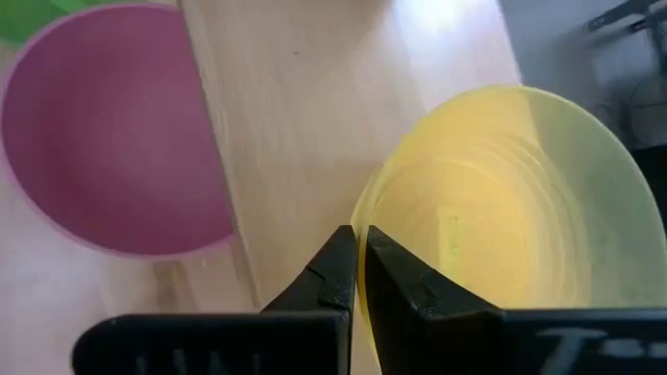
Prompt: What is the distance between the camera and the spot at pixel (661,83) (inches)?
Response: 95.0

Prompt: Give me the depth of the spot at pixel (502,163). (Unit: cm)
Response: 13.9

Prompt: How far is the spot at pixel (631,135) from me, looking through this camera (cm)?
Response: 220.9

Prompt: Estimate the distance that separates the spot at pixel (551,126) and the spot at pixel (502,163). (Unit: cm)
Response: 2.2

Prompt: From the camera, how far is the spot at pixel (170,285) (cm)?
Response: 24.4

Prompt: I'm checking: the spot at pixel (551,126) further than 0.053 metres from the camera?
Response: yes

